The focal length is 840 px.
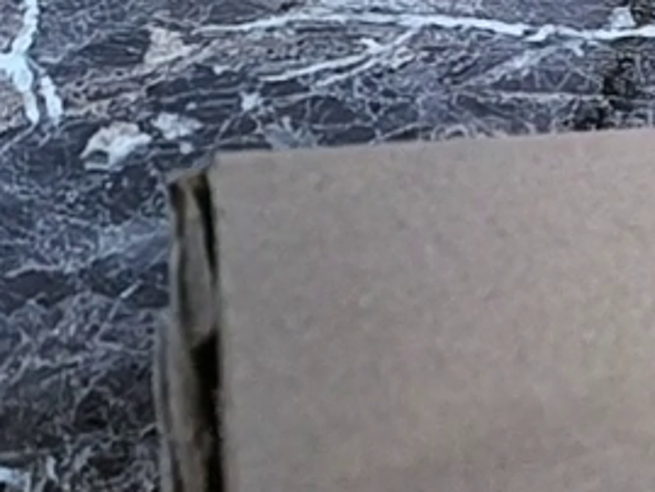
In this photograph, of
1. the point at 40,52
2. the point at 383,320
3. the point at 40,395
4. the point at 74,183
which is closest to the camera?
the point at 383,320

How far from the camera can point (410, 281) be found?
59mm

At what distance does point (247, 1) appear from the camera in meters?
0.224

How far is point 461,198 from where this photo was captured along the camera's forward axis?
0.064 metres

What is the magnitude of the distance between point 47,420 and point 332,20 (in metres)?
0.132

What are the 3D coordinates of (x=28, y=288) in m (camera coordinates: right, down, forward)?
(-0.061, 0.009, 0.163)

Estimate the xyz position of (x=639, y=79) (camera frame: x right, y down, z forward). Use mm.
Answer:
(89, -46, 223)

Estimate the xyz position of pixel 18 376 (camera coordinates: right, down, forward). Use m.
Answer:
(-0.059, 0.026, 0.152)

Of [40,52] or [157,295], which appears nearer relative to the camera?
[157,295]

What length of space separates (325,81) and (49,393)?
0.104 m

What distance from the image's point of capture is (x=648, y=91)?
22.1 centimetres

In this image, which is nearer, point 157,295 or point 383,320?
point 383,320

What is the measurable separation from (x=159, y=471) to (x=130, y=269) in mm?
45

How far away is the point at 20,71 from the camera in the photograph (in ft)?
0.654

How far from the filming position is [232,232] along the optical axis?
61mm

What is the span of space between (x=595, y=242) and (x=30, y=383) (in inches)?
4.75

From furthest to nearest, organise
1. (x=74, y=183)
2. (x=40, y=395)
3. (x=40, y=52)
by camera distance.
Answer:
(x=40, y=52) > (x=74, y=183) > (x=40, y=395)

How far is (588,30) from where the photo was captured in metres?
0.234

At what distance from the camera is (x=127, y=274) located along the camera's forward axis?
16.8 centimetres

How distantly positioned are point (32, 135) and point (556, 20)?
15.1 cm

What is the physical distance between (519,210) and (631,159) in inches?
0.50

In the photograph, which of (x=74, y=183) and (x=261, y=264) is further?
(x=74, y=183)

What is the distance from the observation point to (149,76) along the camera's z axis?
203 millimetres
